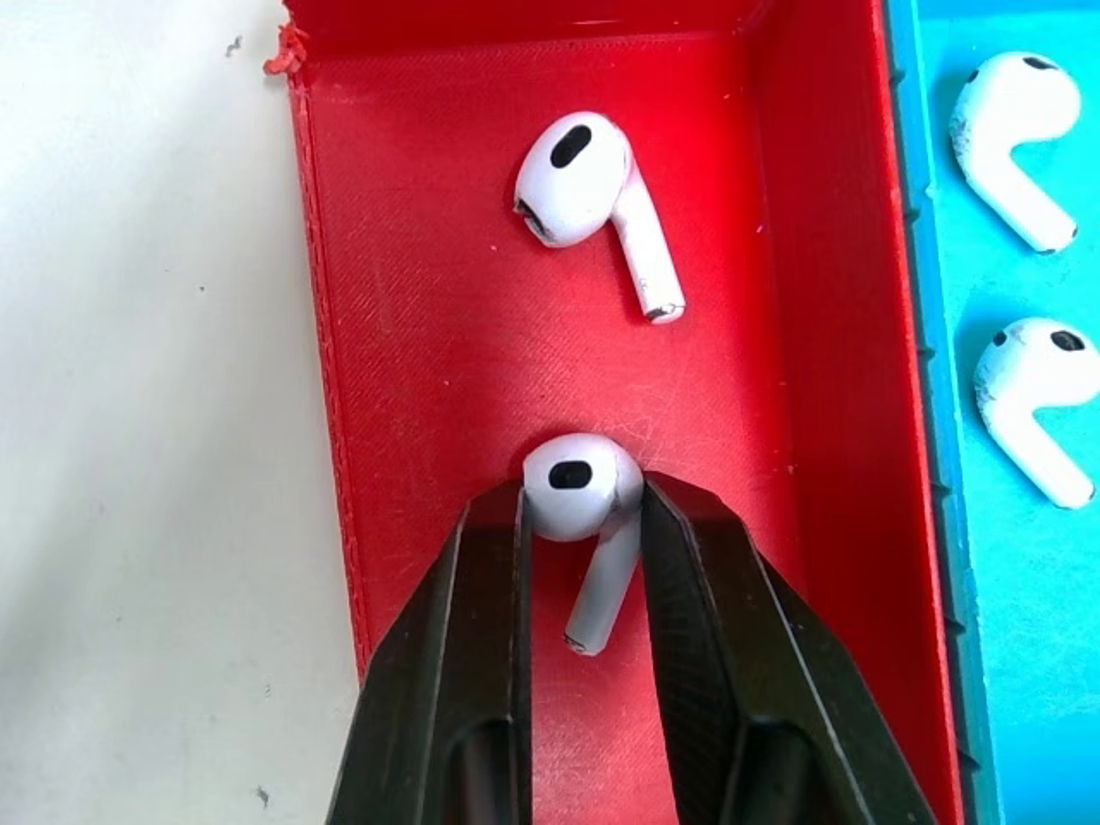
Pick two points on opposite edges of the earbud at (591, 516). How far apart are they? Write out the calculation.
Real size ≈ 2.9 cm
Endpoints: (570, 436), (618, 613)
Apparent size = √((618 − 570)² + (613 − 436)²) = 183 px
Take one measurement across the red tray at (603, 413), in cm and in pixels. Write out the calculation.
Real size ≈ 8.3 cm
Endpoints: (335, 440), (916, 383)
Apparent size = √((916 − 335)² + (440 − 383)²) = 584 px
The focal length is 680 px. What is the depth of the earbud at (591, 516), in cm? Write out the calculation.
Depth = focal length × real size / apparent size = 680 × 2.9 / 183 = 10.8 cm
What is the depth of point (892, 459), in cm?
8.9
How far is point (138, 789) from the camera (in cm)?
11.0
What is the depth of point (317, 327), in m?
0.106
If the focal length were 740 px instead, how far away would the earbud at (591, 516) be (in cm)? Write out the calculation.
Depth = focal length × real size / apparent size = 740 × 2.9 / 183 = 11.7 cm
